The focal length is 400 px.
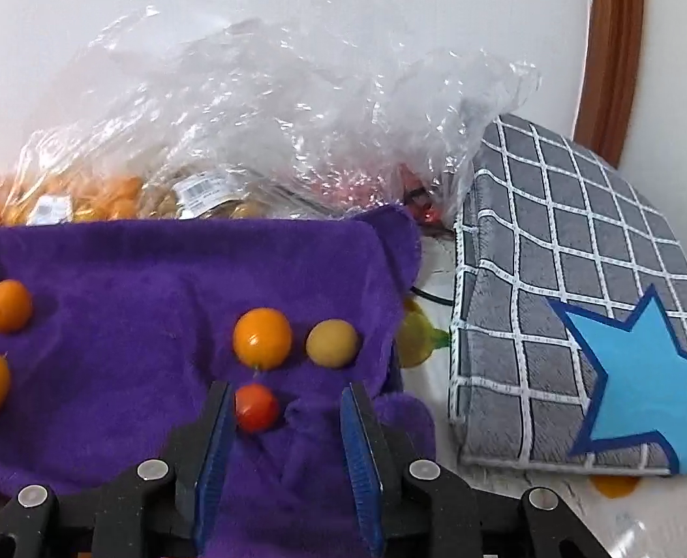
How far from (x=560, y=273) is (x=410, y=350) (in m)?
0.127

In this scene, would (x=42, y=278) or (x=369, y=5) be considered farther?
(x=42, y=278)

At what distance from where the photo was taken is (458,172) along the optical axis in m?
0.280

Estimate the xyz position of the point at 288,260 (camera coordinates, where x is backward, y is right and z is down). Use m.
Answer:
(-0.274, -0.038, -0.013)

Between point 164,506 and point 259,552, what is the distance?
0.277 feet

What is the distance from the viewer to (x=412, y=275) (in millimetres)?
270

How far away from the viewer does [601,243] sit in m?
0.278

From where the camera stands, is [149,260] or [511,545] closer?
[511,545]

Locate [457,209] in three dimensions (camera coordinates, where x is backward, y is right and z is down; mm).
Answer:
(-293, 86, -52)

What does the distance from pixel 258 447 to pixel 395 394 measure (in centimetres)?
6.8

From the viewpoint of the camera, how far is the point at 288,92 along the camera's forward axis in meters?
0.321

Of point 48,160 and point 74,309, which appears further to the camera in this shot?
point 48,160

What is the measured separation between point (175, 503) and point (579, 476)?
20.3cm

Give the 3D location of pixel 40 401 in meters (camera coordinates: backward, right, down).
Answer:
(-0.175, -0.172, 0.071)

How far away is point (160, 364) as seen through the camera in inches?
8.22

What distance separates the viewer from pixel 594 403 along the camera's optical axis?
0.608 ft

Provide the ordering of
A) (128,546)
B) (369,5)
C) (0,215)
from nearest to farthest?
(128,546), (369,5), (0,215)

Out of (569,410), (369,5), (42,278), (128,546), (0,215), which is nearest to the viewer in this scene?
(128,546)

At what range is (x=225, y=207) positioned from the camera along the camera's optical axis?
1.029 ft

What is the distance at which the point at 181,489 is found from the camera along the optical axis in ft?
0.214

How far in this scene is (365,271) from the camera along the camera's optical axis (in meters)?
0.254

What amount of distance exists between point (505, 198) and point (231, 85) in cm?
25.3

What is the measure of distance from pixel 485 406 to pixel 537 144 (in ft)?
0.857
